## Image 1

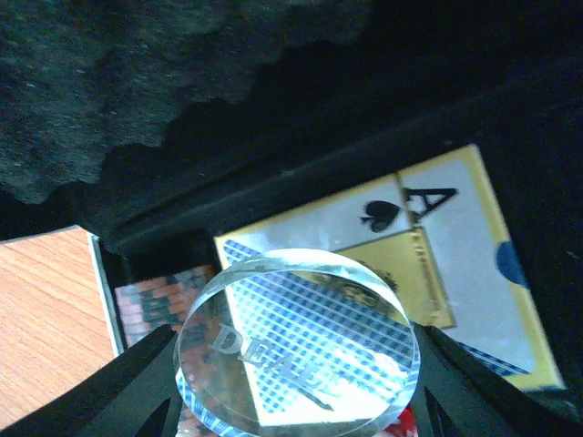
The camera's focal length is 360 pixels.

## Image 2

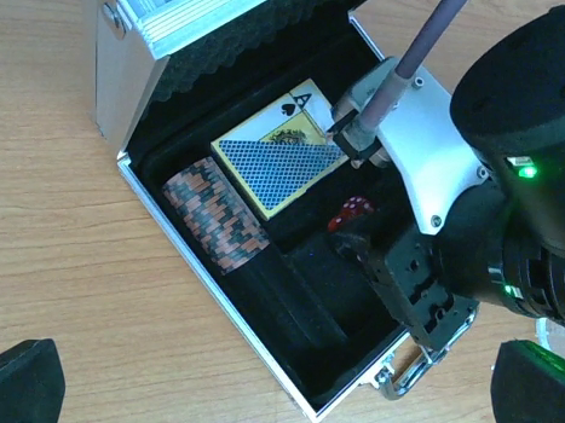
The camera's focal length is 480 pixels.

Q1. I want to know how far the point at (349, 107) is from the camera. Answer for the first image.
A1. around 9.3 centimeters

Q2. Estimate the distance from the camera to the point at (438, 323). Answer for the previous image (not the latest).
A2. around 9.8 centimeters

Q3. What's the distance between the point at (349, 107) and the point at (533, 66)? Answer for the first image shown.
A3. around 4.2 centimeters

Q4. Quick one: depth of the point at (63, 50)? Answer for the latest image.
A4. around 32.7 centimeters

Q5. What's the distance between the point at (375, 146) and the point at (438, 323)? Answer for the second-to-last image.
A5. around 5.2 centimeters

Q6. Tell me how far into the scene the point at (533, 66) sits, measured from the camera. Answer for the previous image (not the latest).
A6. around 8.0 centimeters

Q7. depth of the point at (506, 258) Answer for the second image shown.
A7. around 19.5 centimeters

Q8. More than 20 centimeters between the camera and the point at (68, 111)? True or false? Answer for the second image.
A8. true

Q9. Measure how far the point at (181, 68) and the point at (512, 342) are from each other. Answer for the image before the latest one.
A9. around 10.4 centimeters

